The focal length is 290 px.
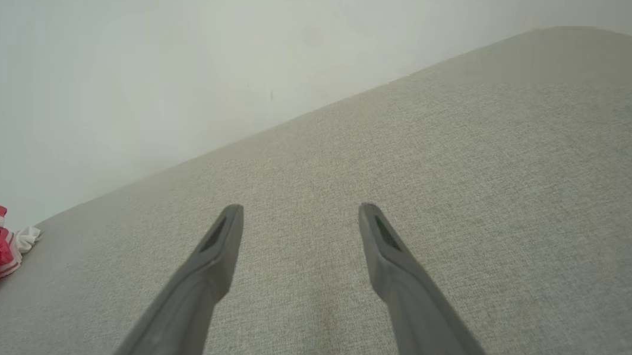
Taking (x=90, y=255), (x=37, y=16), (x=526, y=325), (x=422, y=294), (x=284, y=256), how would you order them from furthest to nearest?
1. (x=37, y=16)
2. (x=90, y=255)
3. (x=284, y=256)
4. (x=526, y=325)
5. (x=422, y=294)

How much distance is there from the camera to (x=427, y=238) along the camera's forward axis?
17.9 centimetres

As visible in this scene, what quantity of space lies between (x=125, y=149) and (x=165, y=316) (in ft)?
2.19

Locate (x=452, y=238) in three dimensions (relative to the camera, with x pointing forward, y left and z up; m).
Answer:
(0.173, -0.083, -0.037)

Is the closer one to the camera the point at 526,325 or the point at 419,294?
the point at 419,294

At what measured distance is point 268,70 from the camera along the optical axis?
537mm

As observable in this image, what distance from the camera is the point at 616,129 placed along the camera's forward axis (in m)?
0.20

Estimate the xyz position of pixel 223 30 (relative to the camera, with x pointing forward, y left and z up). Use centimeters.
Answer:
(50.4, 15.3, 24.4)

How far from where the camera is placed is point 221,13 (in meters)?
0.49

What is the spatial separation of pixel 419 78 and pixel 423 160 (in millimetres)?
182

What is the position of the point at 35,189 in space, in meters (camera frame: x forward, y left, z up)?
(0.661, 0.664, -0.026)

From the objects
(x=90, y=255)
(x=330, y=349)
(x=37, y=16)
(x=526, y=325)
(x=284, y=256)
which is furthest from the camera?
(x=37, y=16)

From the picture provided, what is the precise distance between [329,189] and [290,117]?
36.3 cm

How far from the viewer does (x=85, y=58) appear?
1.704ft

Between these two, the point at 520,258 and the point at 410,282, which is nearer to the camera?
the point at 410,282

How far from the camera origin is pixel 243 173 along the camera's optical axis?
325 mm

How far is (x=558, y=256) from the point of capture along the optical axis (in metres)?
0.14

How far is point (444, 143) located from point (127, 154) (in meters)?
0.63

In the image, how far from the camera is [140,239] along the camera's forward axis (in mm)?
293

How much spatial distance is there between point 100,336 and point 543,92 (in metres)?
0.42

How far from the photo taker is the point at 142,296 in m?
0.23

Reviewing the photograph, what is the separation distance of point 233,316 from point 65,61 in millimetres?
599

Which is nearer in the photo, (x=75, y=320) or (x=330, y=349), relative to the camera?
(x=330, y=349)
